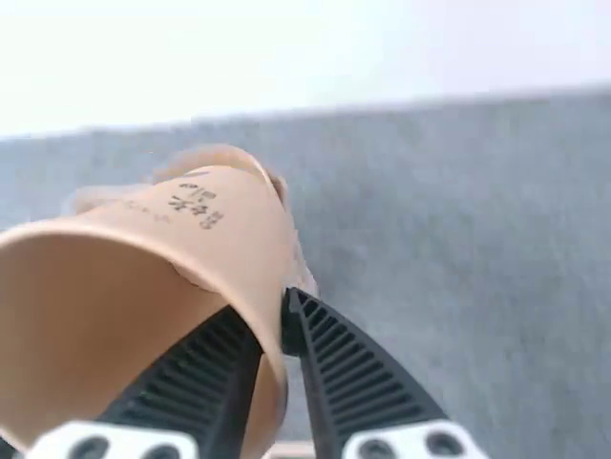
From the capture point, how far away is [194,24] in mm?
404

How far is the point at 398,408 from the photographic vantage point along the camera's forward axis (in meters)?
0.084

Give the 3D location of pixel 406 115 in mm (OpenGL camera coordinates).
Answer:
(104, 131, -491)

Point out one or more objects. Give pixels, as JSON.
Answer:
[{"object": "paper cup", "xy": [135, 288]}]

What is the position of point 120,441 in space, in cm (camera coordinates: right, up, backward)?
(-3.2, -3.5, -7.2)

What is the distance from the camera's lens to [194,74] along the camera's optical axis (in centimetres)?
45.6

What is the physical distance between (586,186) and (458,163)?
120 millimetres

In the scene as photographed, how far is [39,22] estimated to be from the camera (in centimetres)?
40.0

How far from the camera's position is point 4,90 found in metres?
0.473

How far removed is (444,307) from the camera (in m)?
0.379

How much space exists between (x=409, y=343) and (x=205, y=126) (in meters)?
0.349

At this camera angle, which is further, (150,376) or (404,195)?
(404,195)

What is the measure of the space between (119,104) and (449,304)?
0.416m

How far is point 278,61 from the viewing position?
17.38 inches

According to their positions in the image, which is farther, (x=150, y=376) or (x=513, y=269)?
(x=513, y=269)

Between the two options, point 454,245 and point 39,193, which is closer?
point 454,245

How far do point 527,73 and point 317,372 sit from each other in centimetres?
46.8

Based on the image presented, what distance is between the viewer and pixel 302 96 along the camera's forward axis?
48.2 cm
